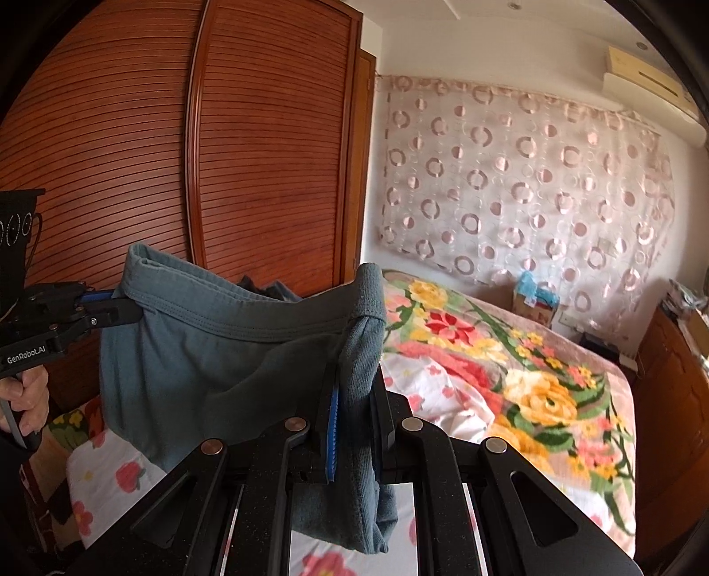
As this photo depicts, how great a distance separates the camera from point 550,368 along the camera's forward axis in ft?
2.427

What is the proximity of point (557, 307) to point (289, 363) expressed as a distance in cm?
159.3

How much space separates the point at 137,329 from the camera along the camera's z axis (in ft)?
0.538

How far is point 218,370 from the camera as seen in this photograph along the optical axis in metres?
0.160

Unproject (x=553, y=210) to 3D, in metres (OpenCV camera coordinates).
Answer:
(1.137, -0.556, 1.234)

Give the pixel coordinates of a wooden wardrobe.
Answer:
[266, 155]

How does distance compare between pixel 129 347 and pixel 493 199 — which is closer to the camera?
pixel 129 347

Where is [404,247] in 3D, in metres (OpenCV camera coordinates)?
(0.344, -0.397, 1.766)

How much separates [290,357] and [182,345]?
0.265ft

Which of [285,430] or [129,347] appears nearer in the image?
[285,430]

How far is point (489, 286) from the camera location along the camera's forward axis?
5.172ft

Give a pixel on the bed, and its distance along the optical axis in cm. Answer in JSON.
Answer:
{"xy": [509, 376], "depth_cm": 70.0}

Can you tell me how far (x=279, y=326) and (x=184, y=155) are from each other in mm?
816

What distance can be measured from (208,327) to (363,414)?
0.115m

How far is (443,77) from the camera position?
125.0cm

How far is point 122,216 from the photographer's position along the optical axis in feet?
1.875

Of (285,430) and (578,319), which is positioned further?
(578,319)

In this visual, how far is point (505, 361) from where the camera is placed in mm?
754

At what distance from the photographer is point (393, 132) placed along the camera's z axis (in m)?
1.533

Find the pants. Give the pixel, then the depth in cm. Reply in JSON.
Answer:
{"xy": [212, 363], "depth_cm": 16.1}
